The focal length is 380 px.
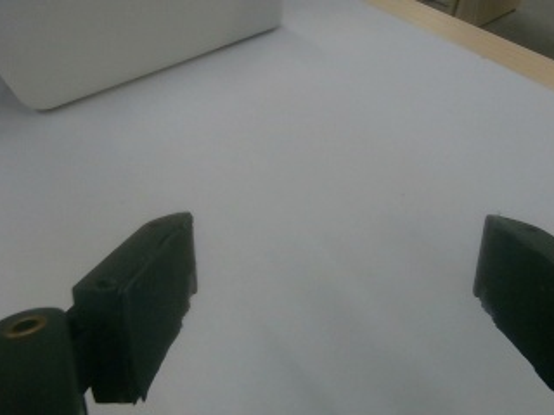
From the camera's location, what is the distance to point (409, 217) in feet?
0.79

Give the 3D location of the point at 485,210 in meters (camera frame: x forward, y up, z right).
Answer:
(0.241, -0.002, 0.139)

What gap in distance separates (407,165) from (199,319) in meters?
0.18

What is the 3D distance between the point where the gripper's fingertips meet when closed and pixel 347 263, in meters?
0.12

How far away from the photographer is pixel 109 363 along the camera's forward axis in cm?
6.9

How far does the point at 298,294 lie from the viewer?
8.37 inches

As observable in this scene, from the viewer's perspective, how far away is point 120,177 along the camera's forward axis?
276 mm

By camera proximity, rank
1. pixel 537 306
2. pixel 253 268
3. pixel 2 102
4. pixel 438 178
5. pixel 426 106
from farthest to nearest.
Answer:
pixel 2 102
pixel 426 106
pixel 438 178
pixel 253 268
pixel 537 306

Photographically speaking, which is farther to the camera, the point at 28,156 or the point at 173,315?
the point at 28,156

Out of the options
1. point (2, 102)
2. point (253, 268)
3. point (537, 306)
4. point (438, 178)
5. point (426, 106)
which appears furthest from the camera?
point (2, 102)

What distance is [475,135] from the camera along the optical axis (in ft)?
0.94

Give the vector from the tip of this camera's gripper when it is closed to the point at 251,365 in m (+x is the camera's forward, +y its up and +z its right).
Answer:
(0.079, -0.073, -0.028)

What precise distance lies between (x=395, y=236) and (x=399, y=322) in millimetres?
56

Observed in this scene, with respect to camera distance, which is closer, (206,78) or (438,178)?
(438,178)

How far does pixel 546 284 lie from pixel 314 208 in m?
0.18

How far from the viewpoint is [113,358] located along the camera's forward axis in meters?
0.07

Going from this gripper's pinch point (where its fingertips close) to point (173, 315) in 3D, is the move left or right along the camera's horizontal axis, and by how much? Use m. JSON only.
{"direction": "left", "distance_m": 0.039}

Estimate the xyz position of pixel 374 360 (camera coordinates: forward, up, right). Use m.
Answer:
(0.187, -0.078, 0.050)

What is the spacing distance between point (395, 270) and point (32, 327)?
189 millimetres

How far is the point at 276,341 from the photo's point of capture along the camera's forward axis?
0.20 meters

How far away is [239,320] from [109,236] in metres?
0.10

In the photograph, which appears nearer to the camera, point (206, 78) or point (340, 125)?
point (340, 125)

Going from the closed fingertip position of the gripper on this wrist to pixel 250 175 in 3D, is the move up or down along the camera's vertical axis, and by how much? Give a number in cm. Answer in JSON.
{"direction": "up", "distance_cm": 2.9}

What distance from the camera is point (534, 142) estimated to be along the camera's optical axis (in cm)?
27.8

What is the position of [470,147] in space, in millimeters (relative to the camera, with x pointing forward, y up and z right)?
(279, 46, 148)

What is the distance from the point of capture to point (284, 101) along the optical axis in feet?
1.06

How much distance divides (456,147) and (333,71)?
136 mm
